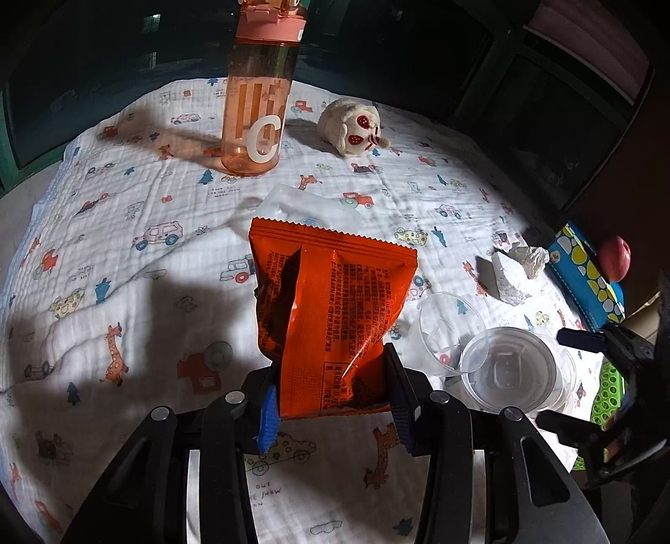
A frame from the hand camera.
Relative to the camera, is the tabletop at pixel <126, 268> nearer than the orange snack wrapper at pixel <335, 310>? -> No.
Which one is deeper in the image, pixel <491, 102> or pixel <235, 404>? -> pixel <491, 102>
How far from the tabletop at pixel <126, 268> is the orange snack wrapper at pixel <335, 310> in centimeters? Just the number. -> 19.7
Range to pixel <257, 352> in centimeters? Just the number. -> 17.2
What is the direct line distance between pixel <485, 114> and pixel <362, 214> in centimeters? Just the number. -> 74.6
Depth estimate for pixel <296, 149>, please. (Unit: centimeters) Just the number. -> 33.4
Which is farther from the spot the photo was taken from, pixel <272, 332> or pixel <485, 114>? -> pixel <485, 114>
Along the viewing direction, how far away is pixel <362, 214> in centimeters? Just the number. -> 28.3
